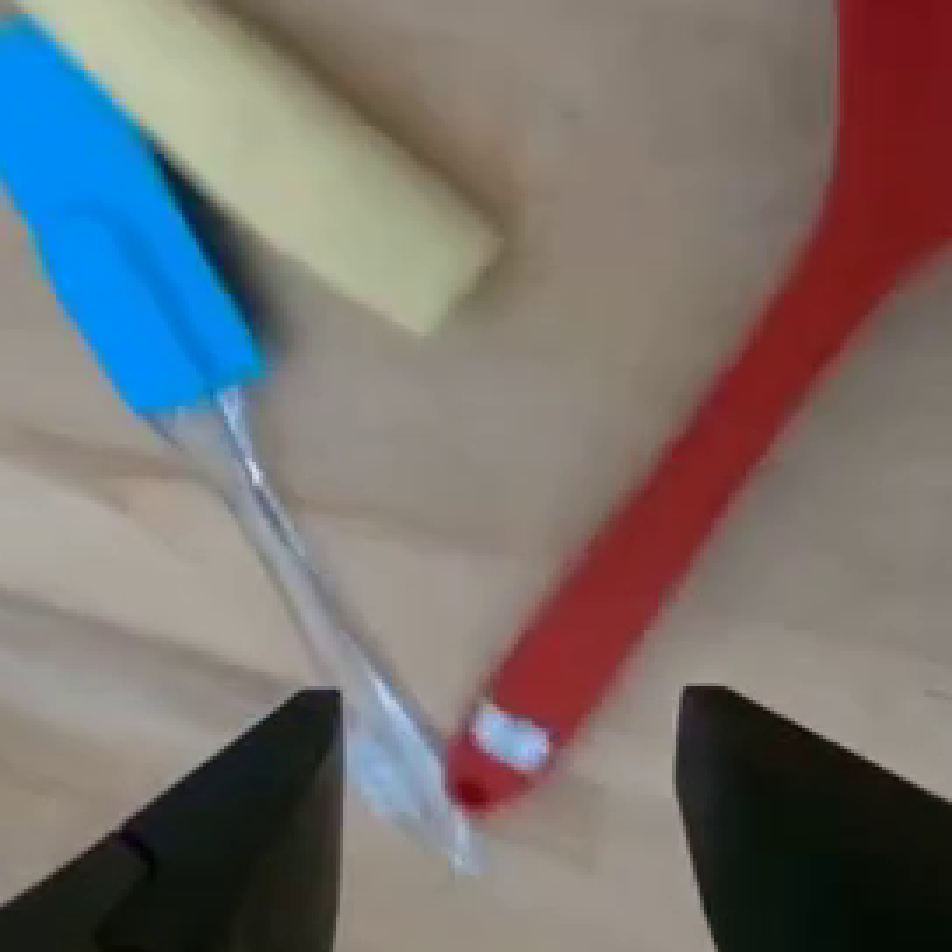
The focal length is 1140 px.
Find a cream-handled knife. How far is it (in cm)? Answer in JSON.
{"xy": [239, 103], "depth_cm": 14.2}
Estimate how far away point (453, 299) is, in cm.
14.6
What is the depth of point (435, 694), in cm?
21.0
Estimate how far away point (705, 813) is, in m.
0.10
